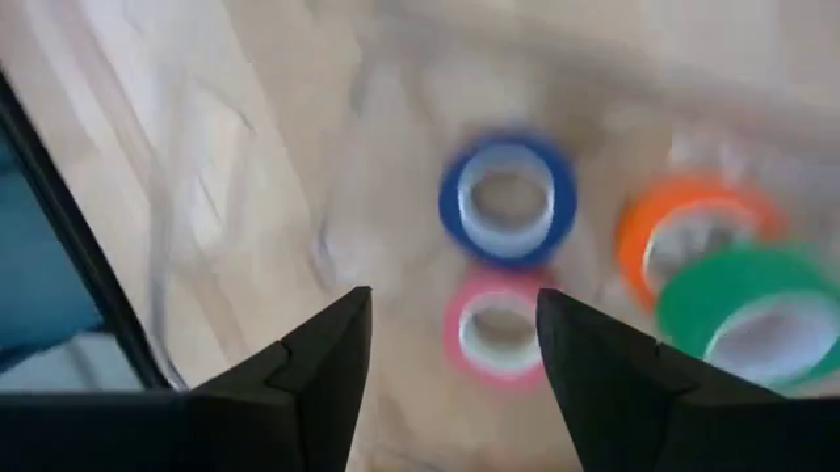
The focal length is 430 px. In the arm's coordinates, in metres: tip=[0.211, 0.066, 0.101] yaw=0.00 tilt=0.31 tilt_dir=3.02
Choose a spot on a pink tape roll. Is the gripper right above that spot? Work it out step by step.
Pink tape roll: at (500, 290)
Going straight down, the gripper lands at: (510, 201)
Offset right in the picture: about -0.001 m
Offset up in the picture: about -0.043 m
Picture right, in the arm's axes = (cos(yaw), sin(yaw)) = (cos(0.00), sin(0.00)) = (1.000, 0.000)
Picture up, in the arm's axes = (-sin(yaw), cos(yaw)) = (0.000, 1.000)
Move = offset right * picture right + offset up * picture up = -0.001 * (1.000, 0.000) + (-0.043) * (0.000, 1.000) = (-0.001, -0.043) m
Goal = tip + move = (0.211, 0.066) + (-0.001, -0.043) = (0.210, 0.023) m
Length of the move = sqrt((-0.001)^2 + (-0.043)^2) = 0.043 m
Lined up (within 0.02 m)? 0.043 >= 0.02, so no
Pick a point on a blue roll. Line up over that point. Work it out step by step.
Blue roll: at (520, 152)
Going straight down, the gripper lands at: (510, 201)
Offset right in the picture: about 0.005 m
Offset up in the picture: about 0.028 m
Picture right, in the arm's axes = (cos(yaw), sin(yaw)) = (cos(0.00), sin(0.00)) = (1.000, 0.000)
Picture up, in the arm's axes = (-sin(yaw), cos(yaw)) = (0.000, 1.000)
Move = offset right * picture right + offset up * picture up = 0.005 * (1.000, 0.000) + 0.028 * (0.000, 1.000) = (0.005, 0.028) m
Goal = tip + move = (0.211, 0.066) + (0.005, 0.028) = (0.216, 0.094) m
Length of the move = sqrt(0.005^2 + 0.028^2) = 0.028 m
Lined up already (within 0.02 m)? 0.028 >= 0.02, so no
